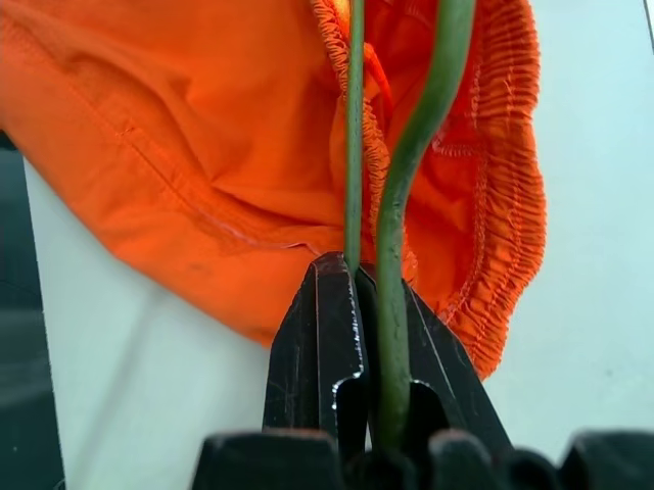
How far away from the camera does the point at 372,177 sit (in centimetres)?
9.5

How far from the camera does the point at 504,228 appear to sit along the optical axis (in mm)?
103

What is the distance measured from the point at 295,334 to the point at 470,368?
0.091 ft

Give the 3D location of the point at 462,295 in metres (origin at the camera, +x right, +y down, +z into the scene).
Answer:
(0.037, 0.013, 0.106)

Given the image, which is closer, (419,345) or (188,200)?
(419,345)

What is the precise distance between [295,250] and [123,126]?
0.107 m

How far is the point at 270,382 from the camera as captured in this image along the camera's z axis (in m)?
0.060

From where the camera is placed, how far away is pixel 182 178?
17.0 centimetres

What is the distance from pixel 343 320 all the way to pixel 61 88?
188mm

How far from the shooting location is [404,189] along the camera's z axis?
0.217 feet

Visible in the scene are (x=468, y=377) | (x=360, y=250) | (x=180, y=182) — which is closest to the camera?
(x=468, y=377)

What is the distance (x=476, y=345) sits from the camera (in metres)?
0.101

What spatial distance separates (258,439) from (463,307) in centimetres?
7.2

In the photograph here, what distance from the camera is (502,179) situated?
10.2 centimetres

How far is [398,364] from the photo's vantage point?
61 millimetres

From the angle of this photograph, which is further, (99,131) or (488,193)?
(99,131)

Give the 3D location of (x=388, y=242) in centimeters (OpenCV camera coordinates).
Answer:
(1.1, 0.0, 6.9)

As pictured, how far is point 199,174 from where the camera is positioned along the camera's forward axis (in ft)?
0.550

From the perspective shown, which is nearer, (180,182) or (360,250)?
(360,250)

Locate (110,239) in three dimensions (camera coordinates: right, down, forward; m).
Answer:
(-0.091, -0.002, 0.172)

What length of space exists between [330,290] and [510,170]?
0.061 metres

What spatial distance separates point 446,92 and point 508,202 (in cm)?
5.4

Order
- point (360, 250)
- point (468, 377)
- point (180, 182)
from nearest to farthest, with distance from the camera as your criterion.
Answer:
point (468, 377) → point (360, 250) → point (180, 182)
